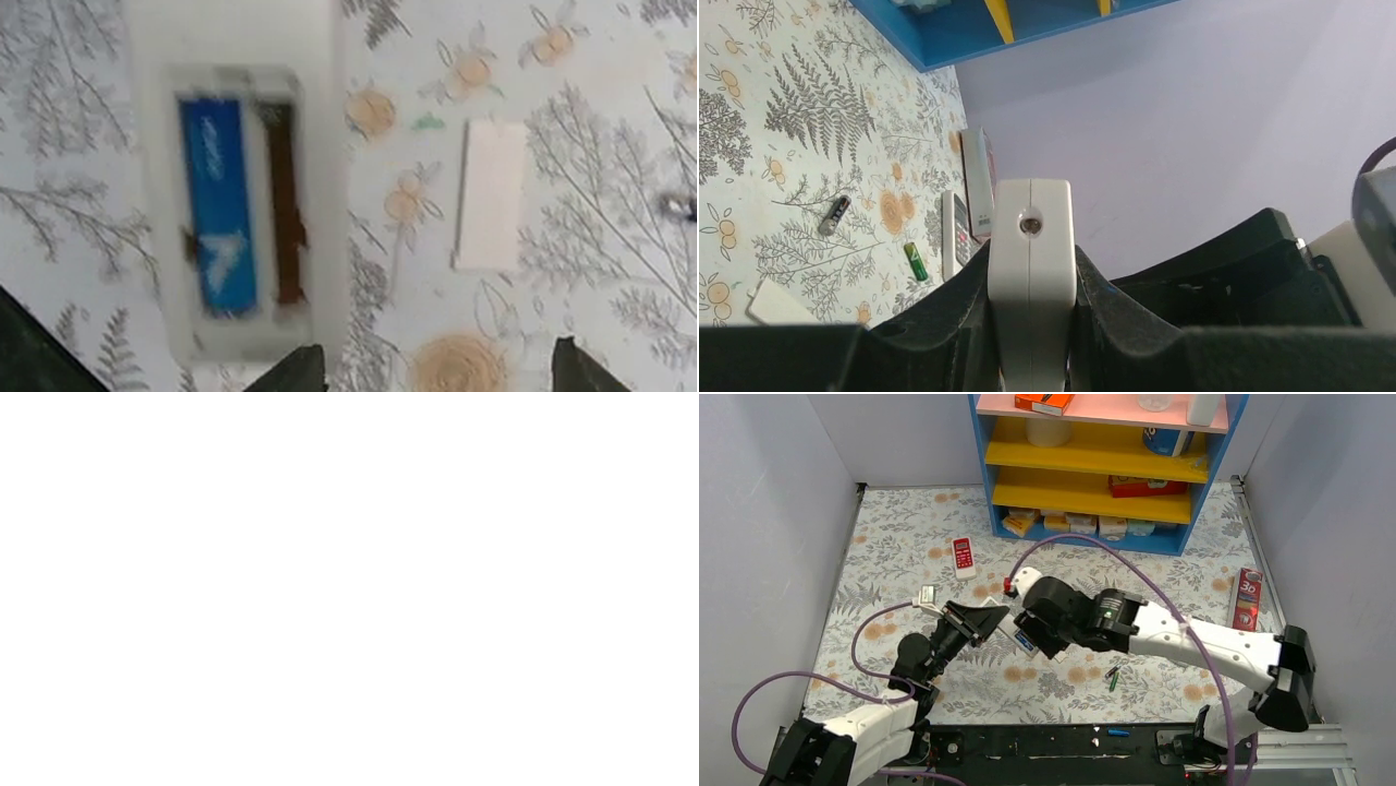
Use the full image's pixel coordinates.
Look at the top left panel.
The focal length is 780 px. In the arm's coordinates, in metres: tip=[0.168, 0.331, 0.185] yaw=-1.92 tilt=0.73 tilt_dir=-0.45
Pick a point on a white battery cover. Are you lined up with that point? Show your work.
White battery cover: pixel (493, 191)
Spot straight below the gripper: (407, 251)
Gap right in the image ≈ 0.035 m
Gap up in the image ≈ 0.024 m
Image right, in the arm's axes = (cos(yaw), sin(yaw)) = (cos(-1.92), sin(-1.92)) = (-0.342, -0.940)
Image up, in the arm's axes = (-sin(yaw), cos(yaw)) = (0.940, -0.342)
Move = gap right × image right + gap up × image up = 0.035 × (-0.342, -0.940) + 0.024 × (0.940, -0.342) = (0.011, -0.041) m
Target = tip + move = (0.168, 0.331) + (0.011, -0.041) = (0.179, 0.290) m
Distance to move = √(0.011² + (-0.041)²) = 0.042 m
Lined up (within 0.02 m)? 0.042 ≥ 0.02, so no
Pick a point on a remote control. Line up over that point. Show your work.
Remote control: pixel (219, 0)
Spot straight below the gripper: (407, 251)
Gap right in the image ≈ -0.036 m
Gap up in the image ≈ 0.064 m
Image right, in the arm's axes = (cos(yaw), sin(yaw)) = (cos(-1.92), sin(-1.92)) = (-0.342, -0.940)
Image up, in the arm's axes = (-sin(yaw), cos(yaw)) = (0.940, -0.342)
Move = gap right × image right + gap up × image up = -0.036 × (-0.342, -0.940) + 0.064 × (0.940, -0.342) = (0.072, 0.012) m
Target = tip + move = (0.168, 0.331) + (0.072, 0.012) = (0.240, 0.343) m
Distance to move = √(0.072² + 0.012²) = 0.073 m
Lined up before the move (within 0.02 m)? 0.073 ≥ 0.02, so no
